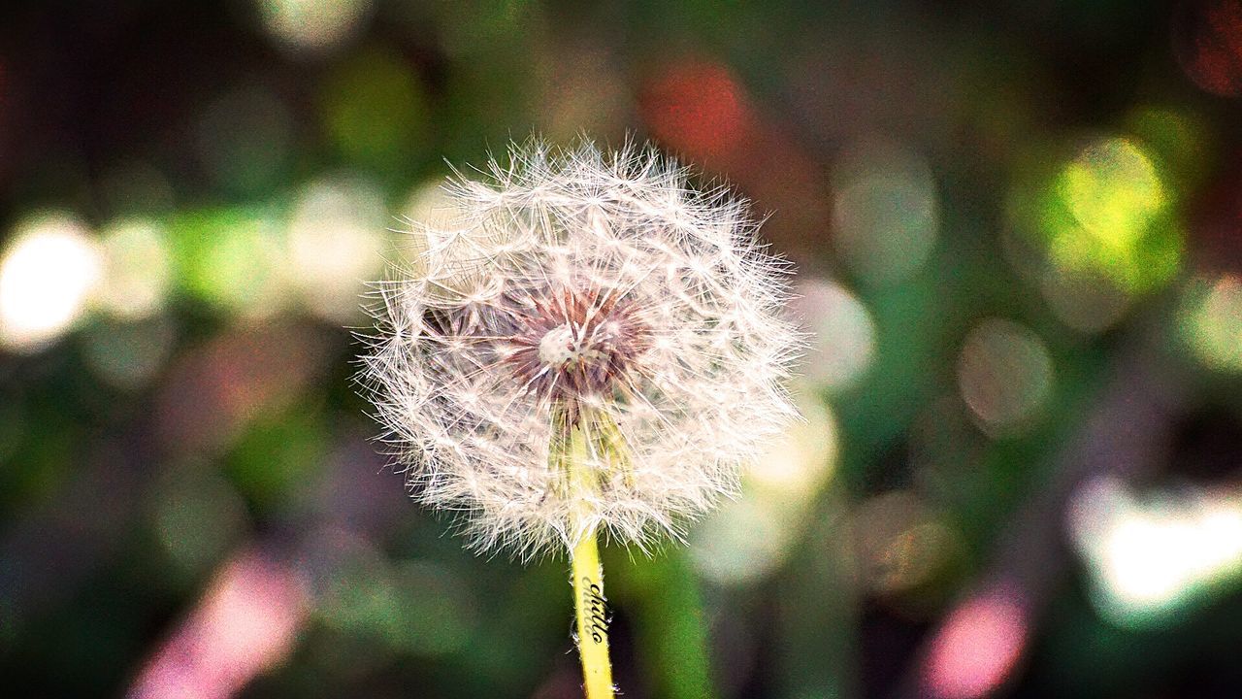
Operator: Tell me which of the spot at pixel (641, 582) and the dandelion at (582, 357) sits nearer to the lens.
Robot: The dandelion at (582, 357) is closer.
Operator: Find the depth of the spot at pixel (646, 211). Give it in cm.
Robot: The camera is 12.1 cm from the spot at pixel (646, 211).
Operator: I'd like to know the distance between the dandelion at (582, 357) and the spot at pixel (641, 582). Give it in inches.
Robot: I get 2.5 in.
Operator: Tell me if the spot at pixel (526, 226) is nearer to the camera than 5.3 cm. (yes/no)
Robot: No.
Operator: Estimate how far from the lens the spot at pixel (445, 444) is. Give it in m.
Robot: Close to 0.113 m.
